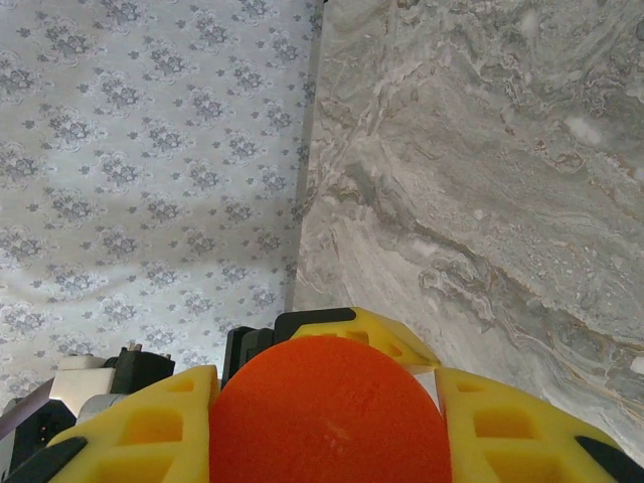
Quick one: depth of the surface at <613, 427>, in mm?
63
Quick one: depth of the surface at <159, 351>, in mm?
704
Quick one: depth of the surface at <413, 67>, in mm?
460
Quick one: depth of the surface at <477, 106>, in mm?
387
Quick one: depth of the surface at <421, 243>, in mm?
457
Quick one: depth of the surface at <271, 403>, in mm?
77
